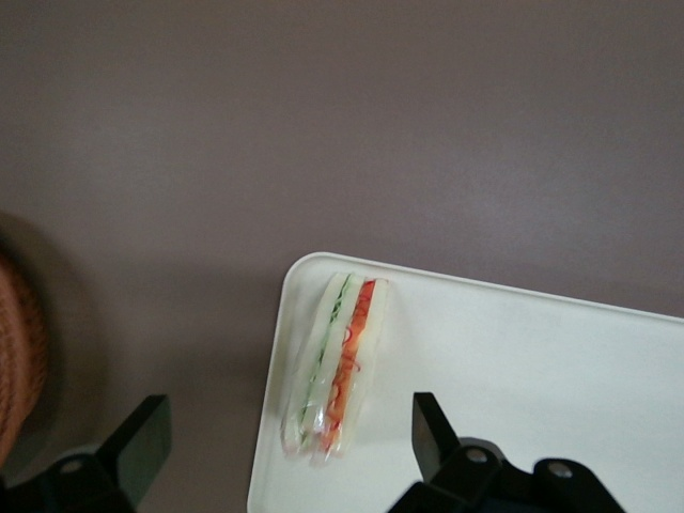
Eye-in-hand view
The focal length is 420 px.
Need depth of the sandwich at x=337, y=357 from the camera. 12.7 inches
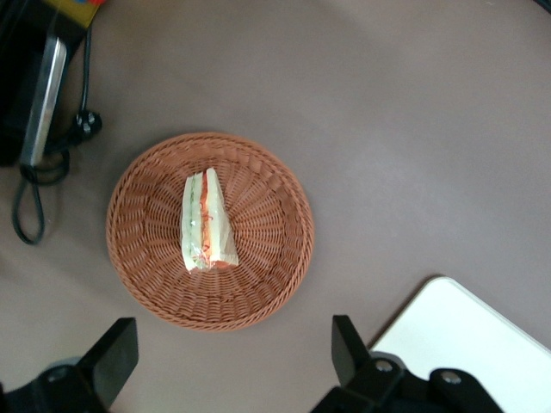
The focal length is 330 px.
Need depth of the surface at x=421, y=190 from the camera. 20.8 inches
